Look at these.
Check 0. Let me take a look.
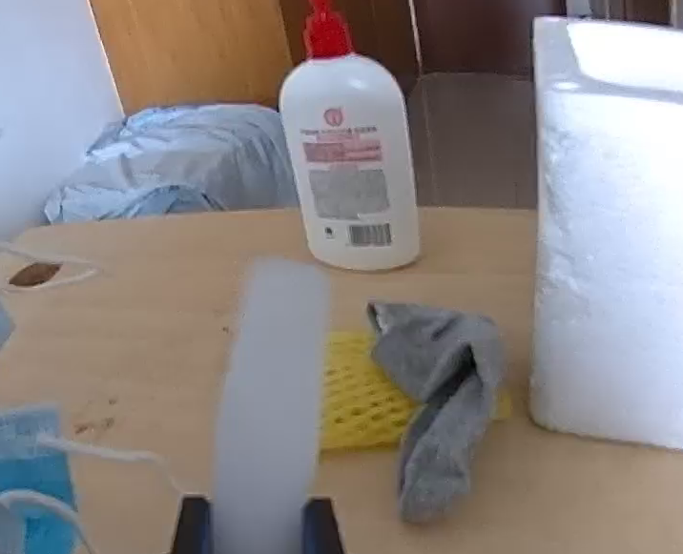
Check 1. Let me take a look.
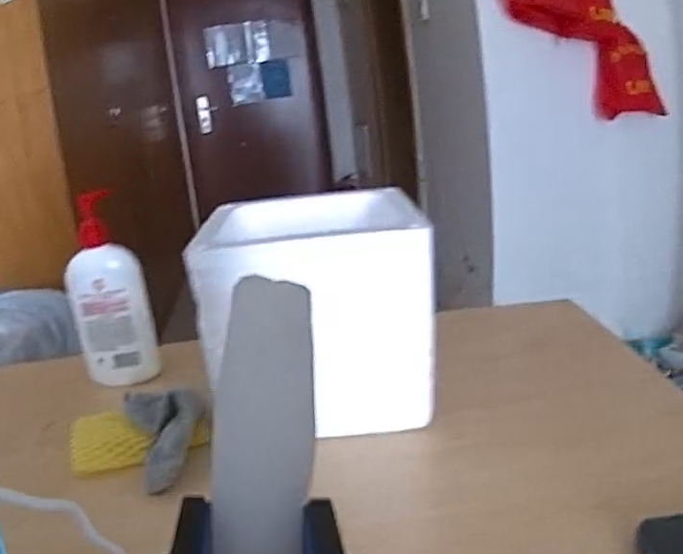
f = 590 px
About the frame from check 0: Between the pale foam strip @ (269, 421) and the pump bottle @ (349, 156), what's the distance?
Measured point to point, the pale foam strip @ (269, 421) and the pump bottle @ (349, 156) are 254 mm apart.
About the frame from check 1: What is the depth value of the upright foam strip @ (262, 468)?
The upright foam strip @ (262, 468) appears at a camera distance of 112 mm.
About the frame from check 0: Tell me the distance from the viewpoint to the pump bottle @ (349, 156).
The distance between the lens and the pump bottle @ (349, 156) is 350 mm.
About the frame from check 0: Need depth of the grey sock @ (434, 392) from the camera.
The distance between the camera and the grey sock @ (434, 392) comes out to 257 mm.
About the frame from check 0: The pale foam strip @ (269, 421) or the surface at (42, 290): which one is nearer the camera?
The nearer to the camera, of the pale foam strip @ (269, 421) and the surface at (42, 290), is the pale foam strip @ (269, 421).
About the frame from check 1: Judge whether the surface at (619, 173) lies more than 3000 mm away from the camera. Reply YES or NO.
NO
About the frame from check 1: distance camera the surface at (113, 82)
Along the camera's viewing axis, the surface at (113, 82) is 2263 mm out.
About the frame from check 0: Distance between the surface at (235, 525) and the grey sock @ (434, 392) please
Taking depth into account, the surface at (235, 525) and the grey sock @ (434, 392) are 164 mm apart.
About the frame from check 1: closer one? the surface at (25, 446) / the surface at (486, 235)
Looking at the surface at (25, 446) and the surface at (486, 235), the camera sits closer to the surface at (25, 446).
